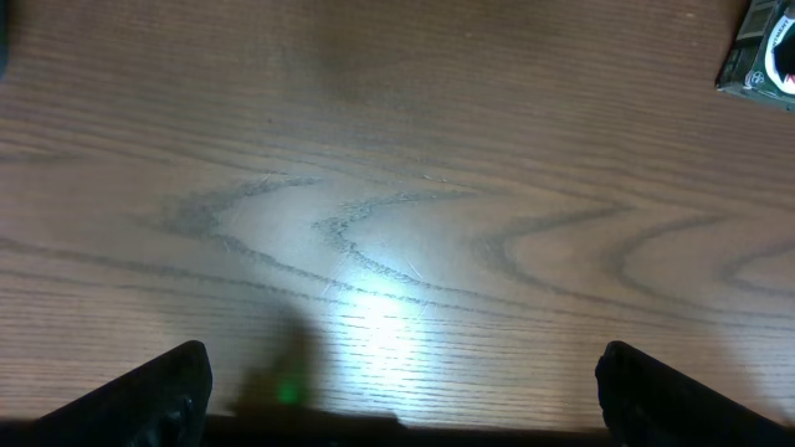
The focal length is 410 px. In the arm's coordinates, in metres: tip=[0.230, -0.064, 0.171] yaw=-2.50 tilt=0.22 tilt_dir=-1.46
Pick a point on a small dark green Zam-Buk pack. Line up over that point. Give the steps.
Small dark green Zam-Buk pack: pixel (758, 73)
Spot straight below the gripper: (367, 203)
Error right in the image ~ 0.243 m
Error up in the image ~ 0.087 m
Image right, in the arm's axes = (cos(yaw), sin(yaw)) = (cos(-2.50), sin(-2.50)) = (-0.801, -0.598)
Image up, in the arm's axes = (-sin(yaw), cos(yaw)) = (0.598, -0.801)
Move = error right * image right + error up * image up = 0.243 * (-0.801, -0.598) + 0.087 * (0.598, -0.801) = (-0.143, -0.215) m
Target = tip + move = (0.230, -0.064) + (-0.143, -0.215) = (0.087, -0.279) m
Distance to move = sqrt((-0.143)**2 + (-0.215)**2) = 0.258 m
Already lined up (within 0.02 m)? 0.258 >= 0.02, so no
